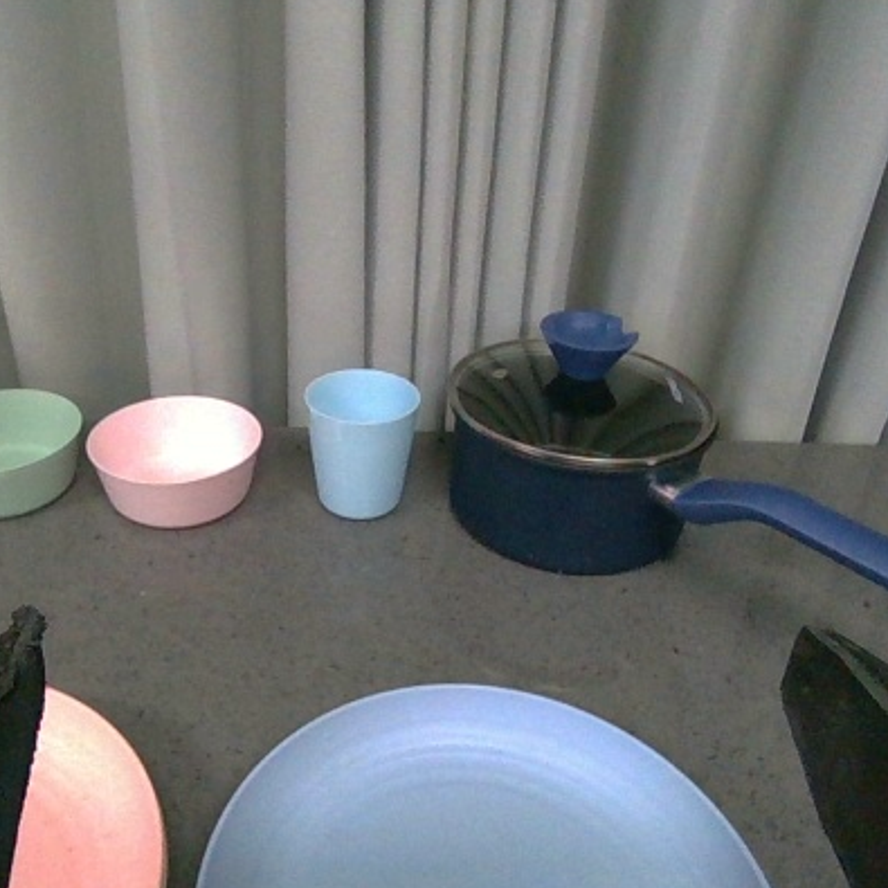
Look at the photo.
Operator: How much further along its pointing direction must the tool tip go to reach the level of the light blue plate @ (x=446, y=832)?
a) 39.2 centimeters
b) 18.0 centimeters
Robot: b
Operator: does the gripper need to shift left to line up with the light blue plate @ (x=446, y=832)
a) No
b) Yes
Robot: a
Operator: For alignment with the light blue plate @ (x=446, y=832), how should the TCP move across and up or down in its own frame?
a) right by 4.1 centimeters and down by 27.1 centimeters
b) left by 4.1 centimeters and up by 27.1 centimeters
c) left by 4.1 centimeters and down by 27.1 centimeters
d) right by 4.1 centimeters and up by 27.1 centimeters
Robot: a
